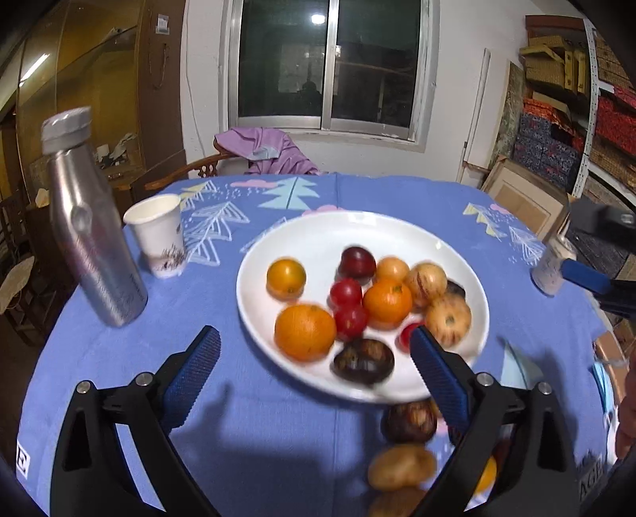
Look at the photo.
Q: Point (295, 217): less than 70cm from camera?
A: Yes
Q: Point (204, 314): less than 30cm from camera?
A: Yes
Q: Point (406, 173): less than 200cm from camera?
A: Yes
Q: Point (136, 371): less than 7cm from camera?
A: No
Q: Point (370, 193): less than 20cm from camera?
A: No
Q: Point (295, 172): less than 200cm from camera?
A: Yes
